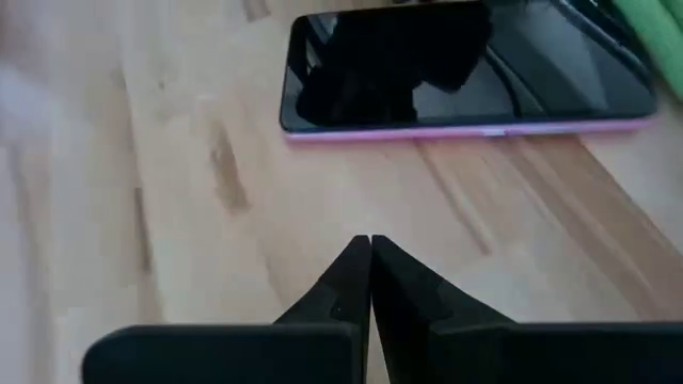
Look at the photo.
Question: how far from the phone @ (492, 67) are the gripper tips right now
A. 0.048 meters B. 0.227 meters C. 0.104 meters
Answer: C. 0.104 meters

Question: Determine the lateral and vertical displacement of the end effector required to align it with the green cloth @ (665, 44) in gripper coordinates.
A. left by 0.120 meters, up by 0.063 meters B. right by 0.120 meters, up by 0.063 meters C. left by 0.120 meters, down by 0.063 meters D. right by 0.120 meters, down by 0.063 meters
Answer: B. right by 0.120 meters, up by 0.063 meters

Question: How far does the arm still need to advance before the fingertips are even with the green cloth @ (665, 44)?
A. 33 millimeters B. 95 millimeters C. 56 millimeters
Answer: C. 56 millimeters

